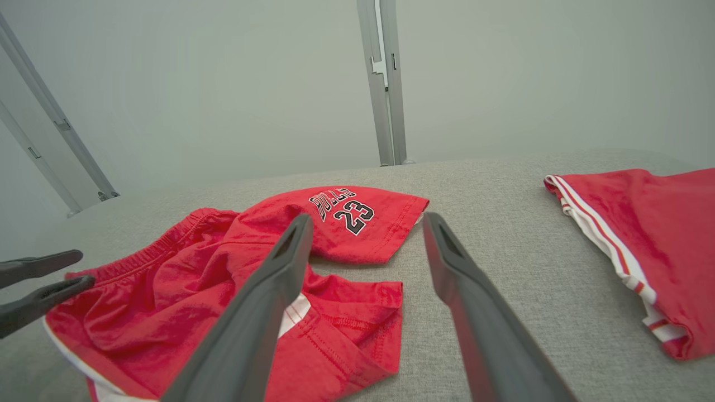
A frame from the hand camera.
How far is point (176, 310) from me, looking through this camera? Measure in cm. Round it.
about 21 cm

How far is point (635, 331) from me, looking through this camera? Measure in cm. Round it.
about 17 cm

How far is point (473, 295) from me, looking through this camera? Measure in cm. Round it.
about 7 cm

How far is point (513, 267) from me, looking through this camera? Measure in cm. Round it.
about 23 cm

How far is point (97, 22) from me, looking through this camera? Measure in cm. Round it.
about 66 cm

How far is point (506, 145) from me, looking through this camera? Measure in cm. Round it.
about 68 cm

